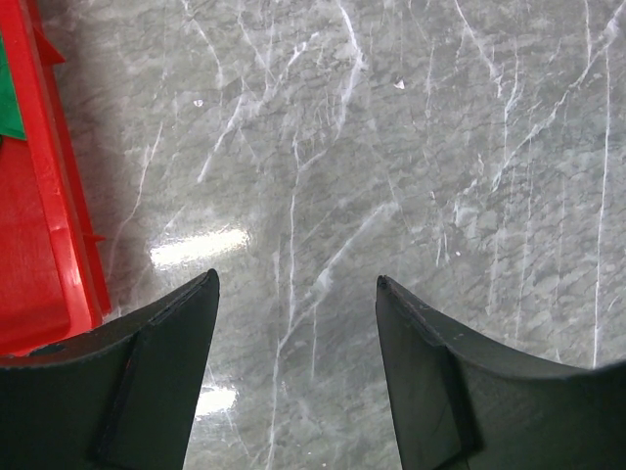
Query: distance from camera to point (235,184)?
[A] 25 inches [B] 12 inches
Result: B
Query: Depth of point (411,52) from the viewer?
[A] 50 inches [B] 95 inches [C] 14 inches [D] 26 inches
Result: C
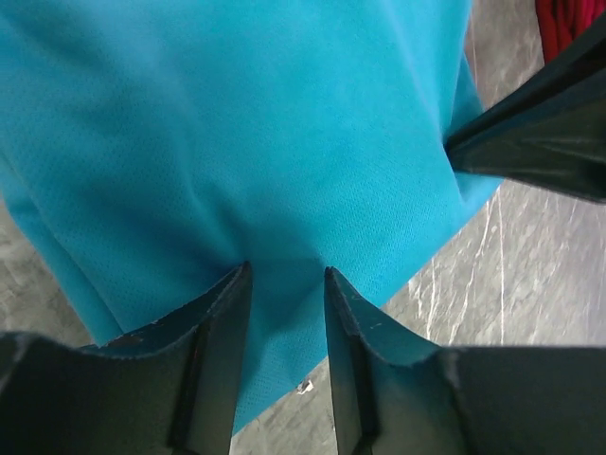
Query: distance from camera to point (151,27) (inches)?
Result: 5 inches.
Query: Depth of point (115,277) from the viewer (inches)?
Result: 5 inches.
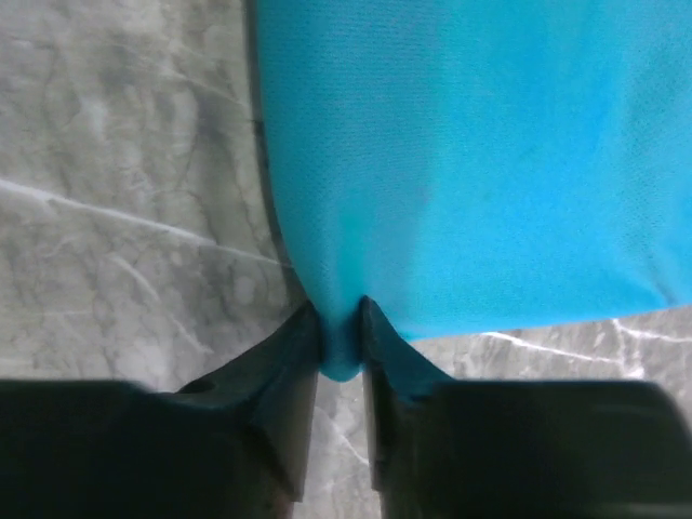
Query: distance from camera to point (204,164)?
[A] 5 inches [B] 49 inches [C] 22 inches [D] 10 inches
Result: A
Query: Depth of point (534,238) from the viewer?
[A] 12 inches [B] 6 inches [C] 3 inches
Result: B
